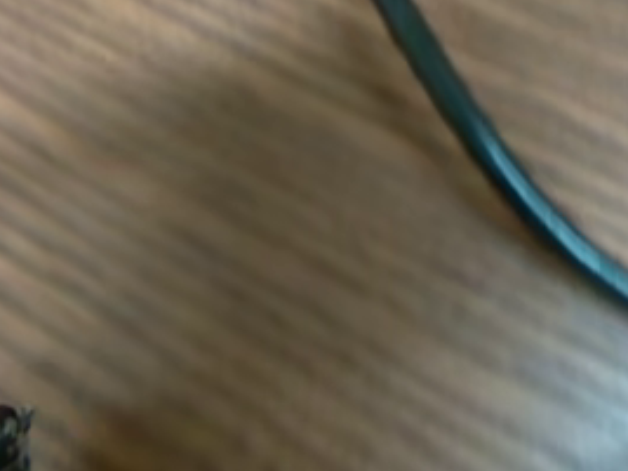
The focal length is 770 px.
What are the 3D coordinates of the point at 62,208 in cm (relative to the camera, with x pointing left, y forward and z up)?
(4.0, 12.8, 0.5)

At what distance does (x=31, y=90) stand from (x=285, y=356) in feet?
0.21

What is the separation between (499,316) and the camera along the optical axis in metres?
0.11

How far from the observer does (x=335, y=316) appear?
0.12 m

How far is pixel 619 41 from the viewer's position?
0.11m

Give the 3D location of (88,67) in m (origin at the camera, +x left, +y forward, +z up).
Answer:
(0.037, 0.132, 0.028)

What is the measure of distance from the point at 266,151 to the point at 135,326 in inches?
1.31

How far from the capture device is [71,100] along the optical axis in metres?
0.13

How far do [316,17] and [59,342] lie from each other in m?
0.07

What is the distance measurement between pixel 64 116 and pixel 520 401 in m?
0.09

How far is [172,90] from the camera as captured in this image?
128mm

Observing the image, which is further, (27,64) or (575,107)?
(27,64)

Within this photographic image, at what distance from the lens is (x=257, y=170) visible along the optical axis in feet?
0.40

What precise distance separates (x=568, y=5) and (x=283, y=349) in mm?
70

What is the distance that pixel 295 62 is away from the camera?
0.406ft

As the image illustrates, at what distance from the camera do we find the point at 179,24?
0.425ft

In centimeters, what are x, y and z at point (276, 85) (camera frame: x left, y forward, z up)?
(0.6, 12.4, 2.4)

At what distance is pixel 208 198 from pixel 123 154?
0.02 metres

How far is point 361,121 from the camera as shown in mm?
120

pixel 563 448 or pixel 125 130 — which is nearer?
pixel 563 448
